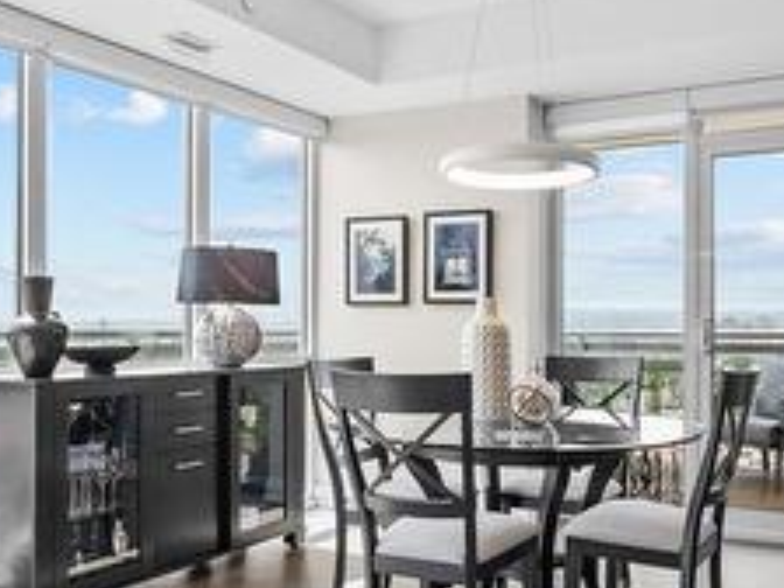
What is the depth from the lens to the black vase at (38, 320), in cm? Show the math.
Edge pixels: (52, 277), (26, 378)
Real span across the view ≈ 39.0 cm
Span in pixels = √((52 − 26)² + (378 − 277)²) = 104 px
Focal length ≈ 880 px
Depth = focal length × real span / span in pixels = 880 × 39.0 / 104 = 330.0 cm
